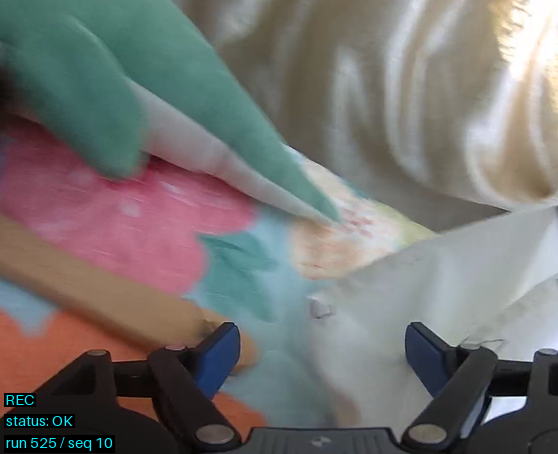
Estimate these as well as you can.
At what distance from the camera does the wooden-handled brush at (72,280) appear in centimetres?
14.2 cm
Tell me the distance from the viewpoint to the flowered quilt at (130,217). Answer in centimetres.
18.1 cm
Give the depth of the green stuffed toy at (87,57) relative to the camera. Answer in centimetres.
11.4 cm
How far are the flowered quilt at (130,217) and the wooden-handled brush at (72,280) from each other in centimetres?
5.0 cm
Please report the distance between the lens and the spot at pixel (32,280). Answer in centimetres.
12.8 cm
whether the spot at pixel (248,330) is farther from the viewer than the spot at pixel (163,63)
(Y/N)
Y
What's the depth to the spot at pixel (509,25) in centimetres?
35.0 cm
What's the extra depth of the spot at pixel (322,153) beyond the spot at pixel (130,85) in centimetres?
41.9 cm
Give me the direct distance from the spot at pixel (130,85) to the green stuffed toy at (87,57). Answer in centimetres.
2.3 cm
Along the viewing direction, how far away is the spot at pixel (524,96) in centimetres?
45.9 cm
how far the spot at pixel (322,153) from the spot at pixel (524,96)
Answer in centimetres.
34.9 cm
